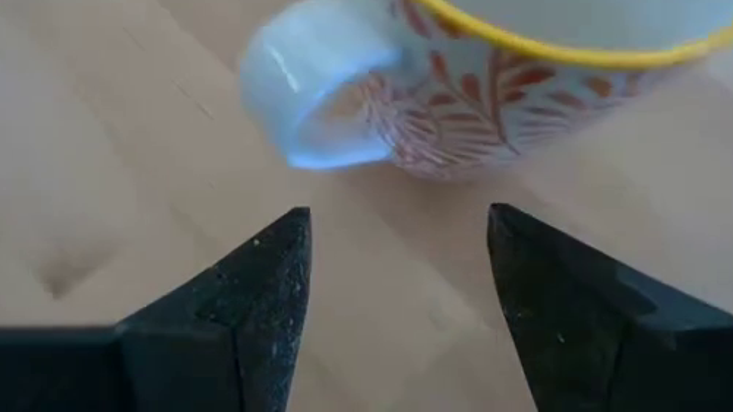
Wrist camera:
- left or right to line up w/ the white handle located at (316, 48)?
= left
